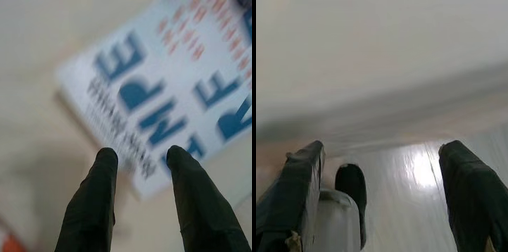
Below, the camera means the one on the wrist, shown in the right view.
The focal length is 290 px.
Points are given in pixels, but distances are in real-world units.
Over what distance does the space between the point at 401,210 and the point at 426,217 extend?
0.201ft

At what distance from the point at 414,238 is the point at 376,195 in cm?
13.0

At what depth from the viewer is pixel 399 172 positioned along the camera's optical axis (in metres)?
0.705

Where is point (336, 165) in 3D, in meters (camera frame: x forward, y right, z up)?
(0.624, -0.100, -0.087)

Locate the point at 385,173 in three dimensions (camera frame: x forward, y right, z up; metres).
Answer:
(0.700, 0.006, -0.114)

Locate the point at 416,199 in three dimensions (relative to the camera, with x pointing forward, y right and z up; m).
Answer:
(0.699, 0.081, -0.175)

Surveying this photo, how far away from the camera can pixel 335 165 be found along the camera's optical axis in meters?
0.625

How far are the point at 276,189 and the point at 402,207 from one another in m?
0.652

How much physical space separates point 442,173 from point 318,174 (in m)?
0.044

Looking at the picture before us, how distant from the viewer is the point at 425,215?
0.695 meters

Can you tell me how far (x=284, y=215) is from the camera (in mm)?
64

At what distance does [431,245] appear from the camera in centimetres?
67.7

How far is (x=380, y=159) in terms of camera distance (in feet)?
2.280

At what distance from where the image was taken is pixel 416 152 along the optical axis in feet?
2.319

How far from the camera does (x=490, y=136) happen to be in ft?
2.337

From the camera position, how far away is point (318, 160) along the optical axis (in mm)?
94
